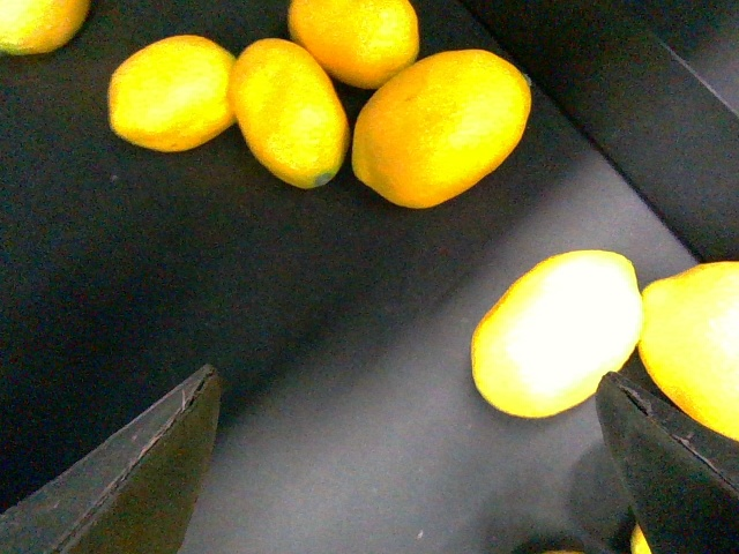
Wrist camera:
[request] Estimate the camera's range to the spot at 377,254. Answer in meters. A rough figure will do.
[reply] 0.25 meters
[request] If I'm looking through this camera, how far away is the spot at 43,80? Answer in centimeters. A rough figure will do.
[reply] 30 centimeters
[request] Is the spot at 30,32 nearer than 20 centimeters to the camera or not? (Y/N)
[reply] N
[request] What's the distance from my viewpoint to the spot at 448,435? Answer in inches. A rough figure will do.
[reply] 9 inches
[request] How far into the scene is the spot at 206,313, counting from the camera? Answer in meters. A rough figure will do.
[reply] 0.25 meters
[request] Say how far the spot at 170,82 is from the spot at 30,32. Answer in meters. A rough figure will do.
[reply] 0.13 meters
